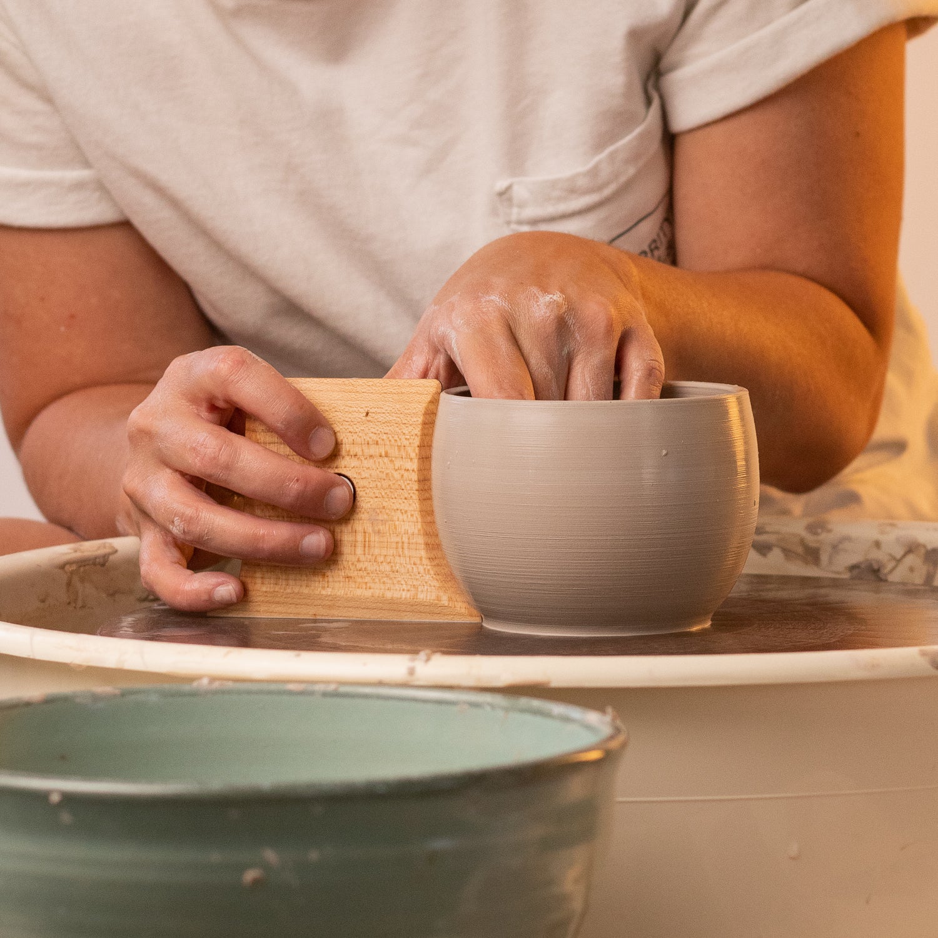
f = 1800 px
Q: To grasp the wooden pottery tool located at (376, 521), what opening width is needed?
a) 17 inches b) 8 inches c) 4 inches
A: c) 4 inches
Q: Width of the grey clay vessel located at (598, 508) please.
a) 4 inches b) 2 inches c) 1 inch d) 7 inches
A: a) 4 inches
